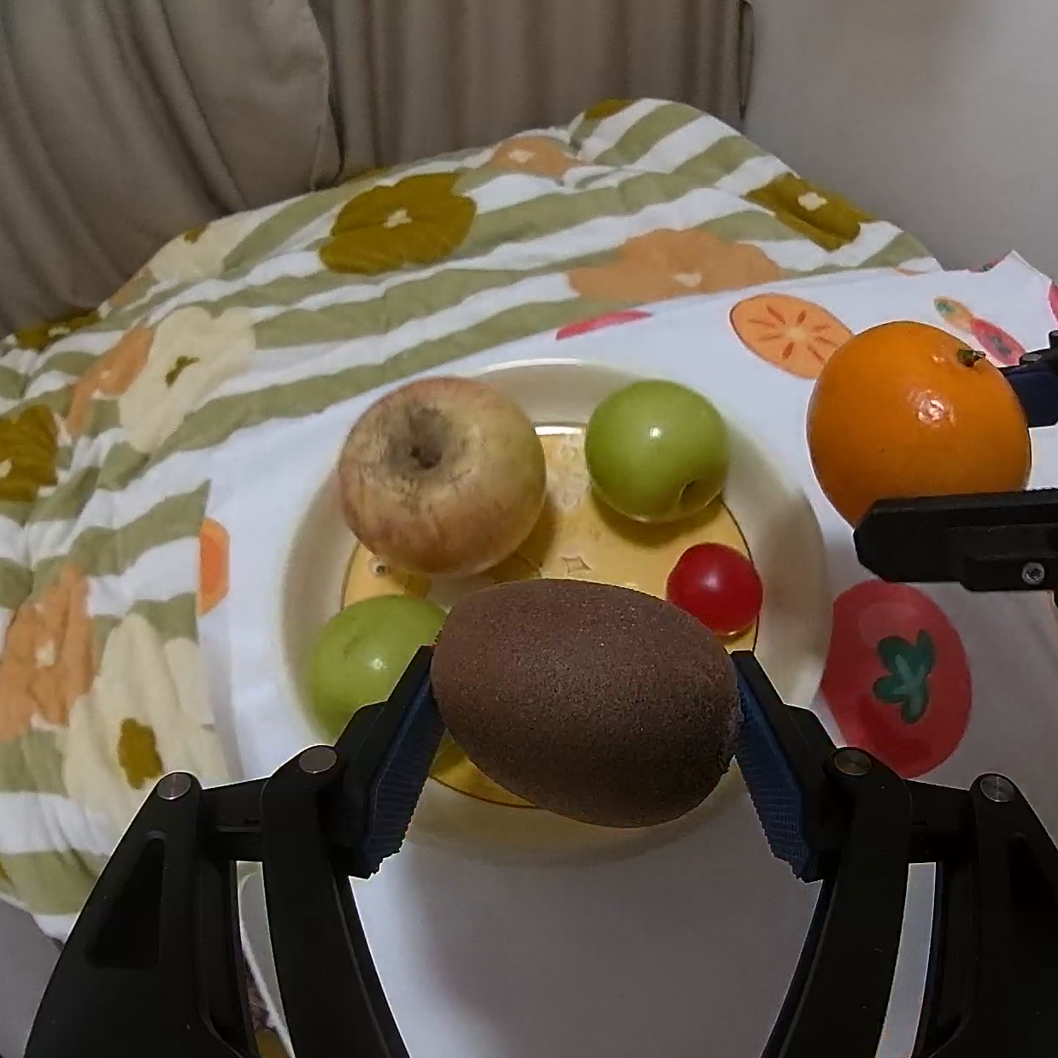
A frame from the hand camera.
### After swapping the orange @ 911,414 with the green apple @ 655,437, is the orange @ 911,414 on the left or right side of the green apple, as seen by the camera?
Left

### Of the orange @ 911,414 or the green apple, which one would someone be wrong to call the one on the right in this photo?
The green apple

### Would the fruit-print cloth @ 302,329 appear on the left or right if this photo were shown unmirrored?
Left

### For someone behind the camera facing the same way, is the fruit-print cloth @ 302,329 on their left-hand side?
Yes

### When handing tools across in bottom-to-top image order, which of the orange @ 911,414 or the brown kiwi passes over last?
The orange

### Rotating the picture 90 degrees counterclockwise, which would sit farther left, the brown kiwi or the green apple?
The green apple

